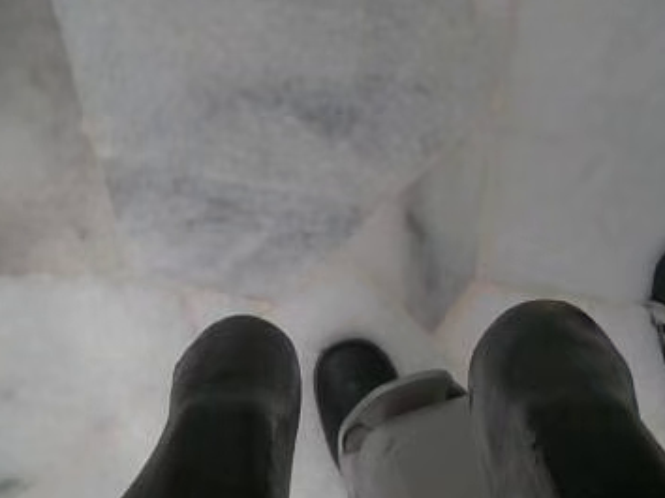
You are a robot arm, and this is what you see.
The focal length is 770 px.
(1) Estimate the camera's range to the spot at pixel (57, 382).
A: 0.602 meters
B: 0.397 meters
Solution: A
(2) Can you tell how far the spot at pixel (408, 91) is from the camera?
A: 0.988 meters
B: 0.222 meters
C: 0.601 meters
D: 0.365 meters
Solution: C
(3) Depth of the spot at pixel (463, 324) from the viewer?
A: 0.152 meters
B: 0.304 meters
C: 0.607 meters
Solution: C
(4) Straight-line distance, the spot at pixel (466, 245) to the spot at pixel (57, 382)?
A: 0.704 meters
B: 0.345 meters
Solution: B
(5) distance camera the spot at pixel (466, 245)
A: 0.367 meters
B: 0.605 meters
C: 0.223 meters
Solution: B
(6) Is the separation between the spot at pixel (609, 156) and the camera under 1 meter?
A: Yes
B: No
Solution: A
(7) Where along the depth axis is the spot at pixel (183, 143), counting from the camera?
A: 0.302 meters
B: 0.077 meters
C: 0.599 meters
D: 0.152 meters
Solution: C
